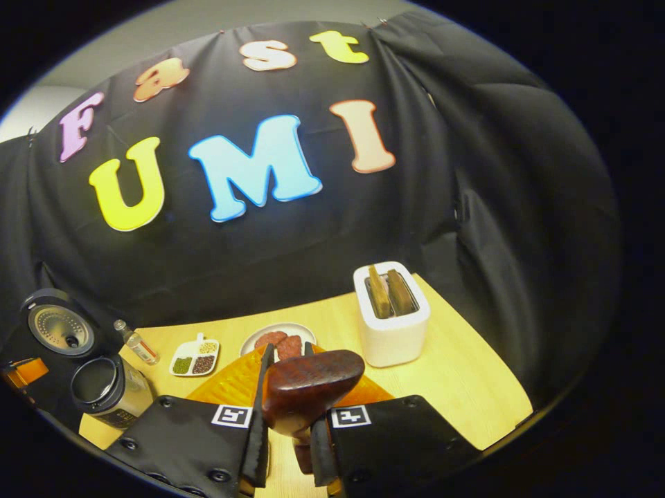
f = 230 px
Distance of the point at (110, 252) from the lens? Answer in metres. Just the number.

0.519

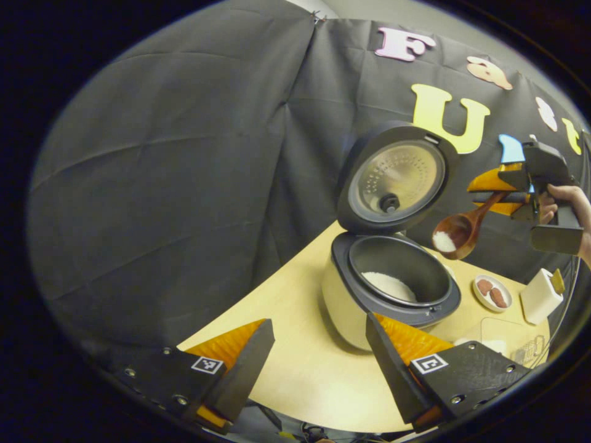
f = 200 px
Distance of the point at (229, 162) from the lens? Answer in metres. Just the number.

0.695

